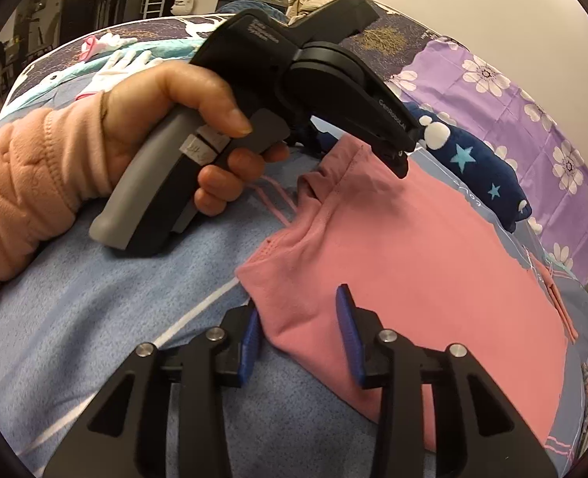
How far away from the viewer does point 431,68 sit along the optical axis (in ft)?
2.435

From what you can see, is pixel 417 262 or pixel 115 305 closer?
pixel 115 305

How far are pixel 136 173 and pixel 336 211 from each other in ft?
0.396

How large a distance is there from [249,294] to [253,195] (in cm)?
6.9

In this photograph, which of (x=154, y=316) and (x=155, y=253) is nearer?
(x=154, y=316)

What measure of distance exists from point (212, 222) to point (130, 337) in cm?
7.6

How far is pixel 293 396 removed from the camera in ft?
0.288

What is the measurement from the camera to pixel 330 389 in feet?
0.304

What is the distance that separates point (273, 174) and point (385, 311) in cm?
11.7

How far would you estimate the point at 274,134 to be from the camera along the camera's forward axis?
0.407 ft

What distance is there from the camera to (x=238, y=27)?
0.069 m

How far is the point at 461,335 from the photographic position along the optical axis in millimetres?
122

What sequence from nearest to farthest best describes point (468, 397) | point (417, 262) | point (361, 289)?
point (468, 397), point (361, 289), point (417, 262)

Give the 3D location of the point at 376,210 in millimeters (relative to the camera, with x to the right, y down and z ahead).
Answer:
(60, -20, 168)

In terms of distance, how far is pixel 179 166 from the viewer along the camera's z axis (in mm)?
102

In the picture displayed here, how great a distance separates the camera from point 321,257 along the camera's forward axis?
0.132 metres

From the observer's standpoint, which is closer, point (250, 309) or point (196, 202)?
point (250, 309)

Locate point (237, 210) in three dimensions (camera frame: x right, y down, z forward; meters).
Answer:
(-0.034, -0.017, 0.139)

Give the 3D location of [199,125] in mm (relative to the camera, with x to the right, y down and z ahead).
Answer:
(-45, -53, 99)

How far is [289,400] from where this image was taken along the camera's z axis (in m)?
0.086

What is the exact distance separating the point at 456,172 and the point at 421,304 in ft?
1.190

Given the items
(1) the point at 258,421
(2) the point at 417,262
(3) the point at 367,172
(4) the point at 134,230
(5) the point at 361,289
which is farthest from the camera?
(3) the point at 367,172

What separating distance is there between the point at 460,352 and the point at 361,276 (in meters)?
0.074
